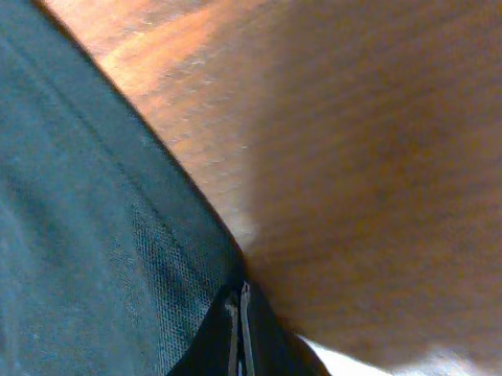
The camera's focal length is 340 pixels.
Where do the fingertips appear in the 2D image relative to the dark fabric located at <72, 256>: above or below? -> below
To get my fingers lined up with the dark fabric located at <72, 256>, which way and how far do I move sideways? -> left: 6.0 centimeters
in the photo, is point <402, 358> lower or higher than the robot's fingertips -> lower
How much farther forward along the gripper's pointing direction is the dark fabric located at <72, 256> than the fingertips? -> 2.9 centimeters
